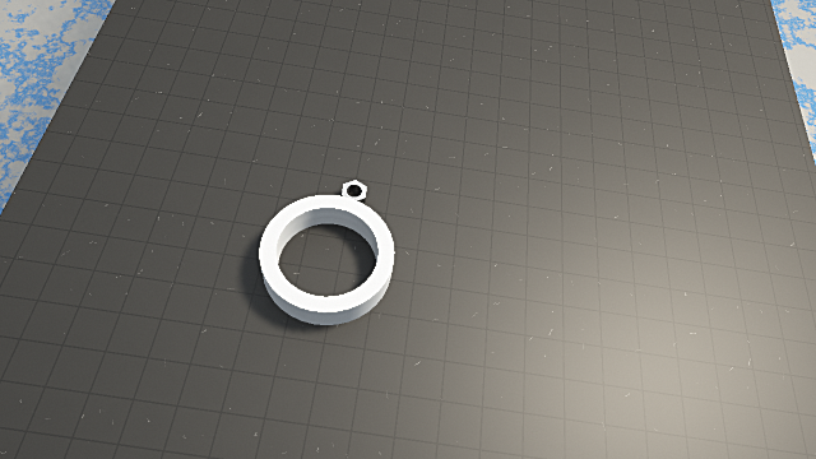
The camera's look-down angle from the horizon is 58 deg.
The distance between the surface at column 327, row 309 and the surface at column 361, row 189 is 12cm.
